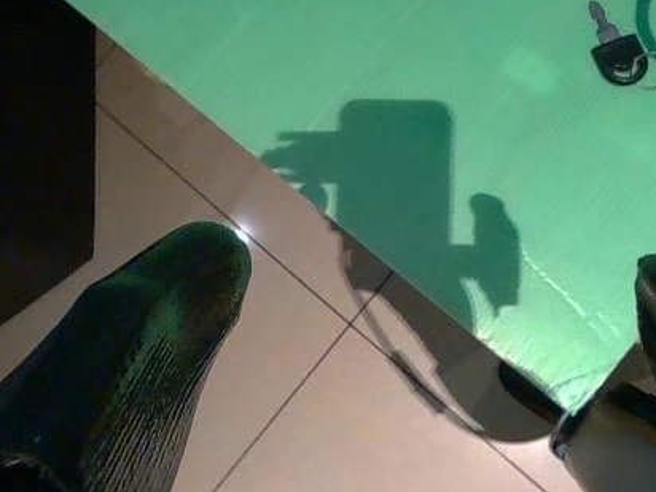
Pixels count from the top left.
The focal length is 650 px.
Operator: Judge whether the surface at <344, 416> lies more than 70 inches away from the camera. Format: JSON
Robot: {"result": false}
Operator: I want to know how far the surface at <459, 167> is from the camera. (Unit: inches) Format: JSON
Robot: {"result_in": 10.5}
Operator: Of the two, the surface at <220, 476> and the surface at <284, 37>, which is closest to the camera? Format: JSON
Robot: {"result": "surface at <284, 37>"}
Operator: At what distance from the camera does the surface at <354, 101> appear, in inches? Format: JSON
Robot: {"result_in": 11.0}
